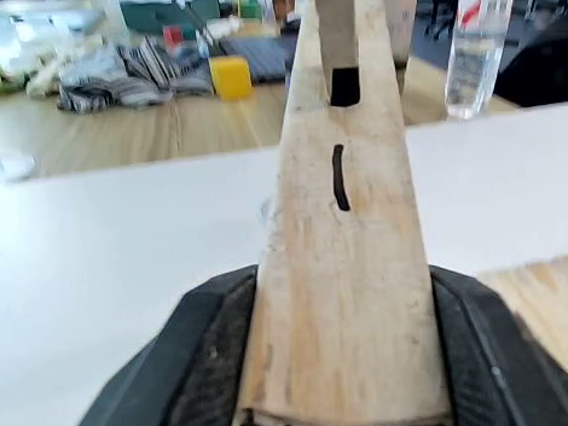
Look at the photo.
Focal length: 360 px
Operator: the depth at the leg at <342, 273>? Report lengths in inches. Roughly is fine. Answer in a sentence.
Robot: The leg at <342, 273> lies at roughly 3 inches from the camera.
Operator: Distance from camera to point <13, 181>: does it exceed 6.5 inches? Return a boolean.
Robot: true
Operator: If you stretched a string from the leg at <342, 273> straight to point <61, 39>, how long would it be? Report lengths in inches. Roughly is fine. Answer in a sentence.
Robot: The direct distance between the leg at <342, 273> and point <61, 39> works out to 30 inches.
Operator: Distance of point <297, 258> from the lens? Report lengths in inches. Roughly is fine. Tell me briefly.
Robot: The depth of point <297, 258> is 4 inches.
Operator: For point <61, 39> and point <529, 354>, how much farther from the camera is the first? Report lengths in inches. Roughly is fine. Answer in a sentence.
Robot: Point <61, 39> sits deeper in the scene than point <529, 354>, by 25 inches.
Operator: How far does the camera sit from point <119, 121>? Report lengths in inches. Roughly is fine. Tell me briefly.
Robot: The camera's distance to point <119, 121> comes out to 20 inches.
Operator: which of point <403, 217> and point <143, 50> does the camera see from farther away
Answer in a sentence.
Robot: Given point <403, 217> and point <143, 50>, the farther one from the lens is point <143, 50>.
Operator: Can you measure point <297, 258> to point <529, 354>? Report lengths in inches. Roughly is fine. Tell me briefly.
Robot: Going straight from point <297, 258> to point <529, 354> covers 2 inches.
